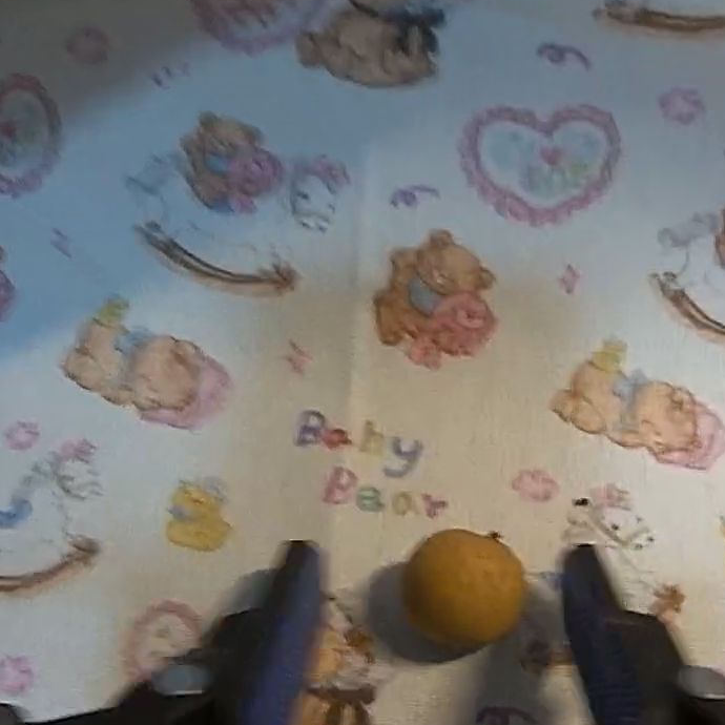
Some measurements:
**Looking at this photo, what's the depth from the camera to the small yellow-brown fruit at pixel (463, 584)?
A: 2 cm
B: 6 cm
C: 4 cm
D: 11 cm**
D

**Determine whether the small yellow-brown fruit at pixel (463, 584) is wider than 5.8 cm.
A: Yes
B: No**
B

